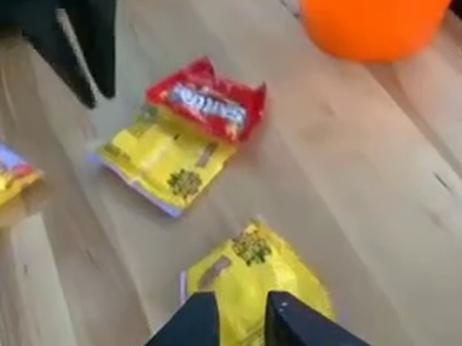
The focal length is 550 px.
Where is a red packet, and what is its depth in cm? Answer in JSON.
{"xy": [217, 103], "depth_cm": 39.9}
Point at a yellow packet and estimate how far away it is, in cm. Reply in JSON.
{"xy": [169, 161], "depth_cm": 38.7}
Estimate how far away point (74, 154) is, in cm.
41.0
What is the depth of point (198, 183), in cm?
37.7
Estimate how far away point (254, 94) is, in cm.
40.0
